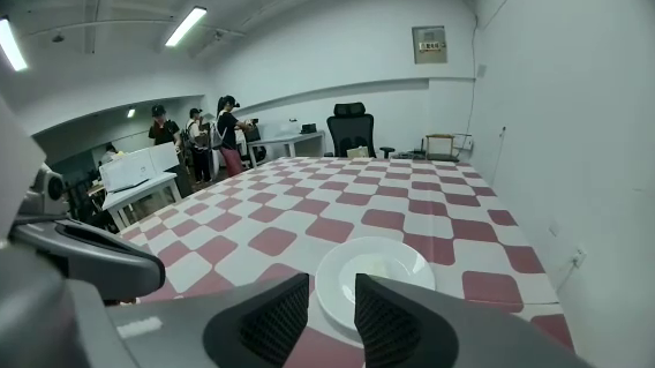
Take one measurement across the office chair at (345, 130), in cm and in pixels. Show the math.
True span ≈ 46.0 cm
Edge pixels: (330, 132), (372, 129)
Span in pixels = √((372 − 330)² + (132 − 129)²) = 42 px
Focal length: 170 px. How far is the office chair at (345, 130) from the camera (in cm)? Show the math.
Depth = focal length × true span ÷ span in pixels = 170 × 46.0 ÷ 42 = 186.2 cm
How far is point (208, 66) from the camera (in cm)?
333.7
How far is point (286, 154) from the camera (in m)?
3.563
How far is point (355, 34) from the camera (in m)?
2.074
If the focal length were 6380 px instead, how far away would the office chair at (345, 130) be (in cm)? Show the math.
Depth = focal length × true span ÷ span in pixels = 6380 × 46.0 ÷ 42 = 6987.6 cm
